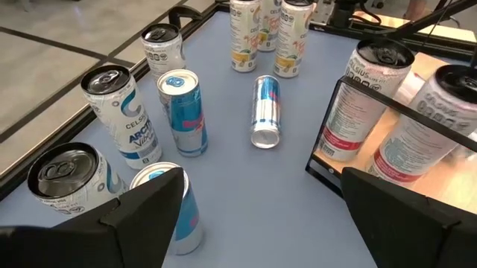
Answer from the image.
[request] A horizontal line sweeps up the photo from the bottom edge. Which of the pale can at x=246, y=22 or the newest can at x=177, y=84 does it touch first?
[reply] The newest can.
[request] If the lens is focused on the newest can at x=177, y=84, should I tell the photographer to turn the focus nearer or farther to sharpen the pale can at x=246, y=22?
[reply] Farther.
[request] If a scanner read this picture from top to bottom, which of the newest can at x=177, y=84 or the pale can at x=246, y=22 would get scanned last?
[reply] The newest can.
